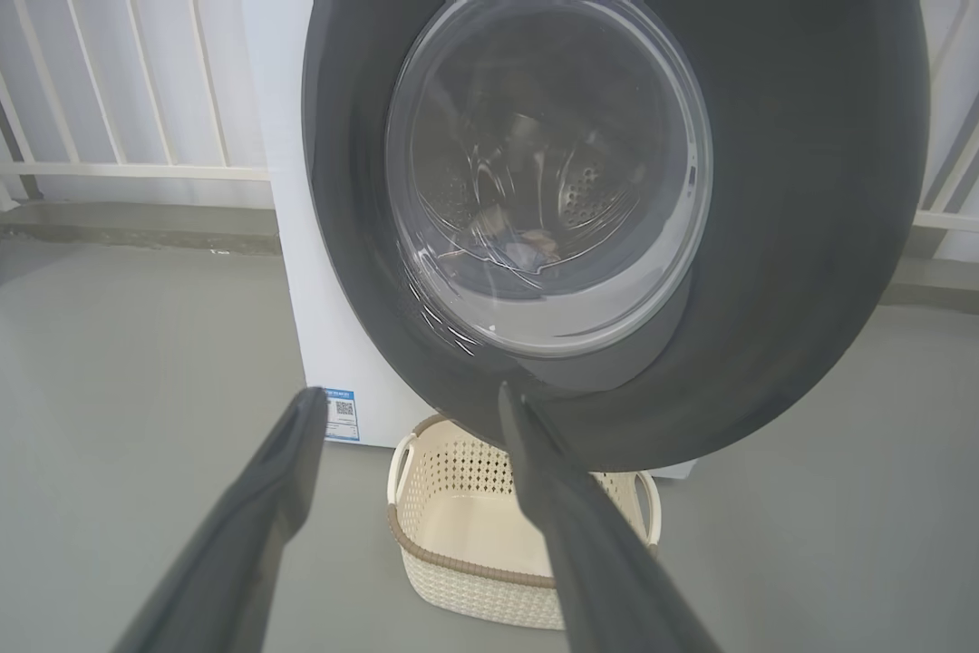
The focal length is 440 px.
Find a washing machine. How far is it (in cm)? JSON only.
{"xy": [596, 182], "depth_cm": 48.6}
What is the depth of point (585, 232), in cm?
52.2
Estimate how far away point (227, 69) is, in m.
1.23
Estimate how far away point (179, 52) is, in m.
1.22
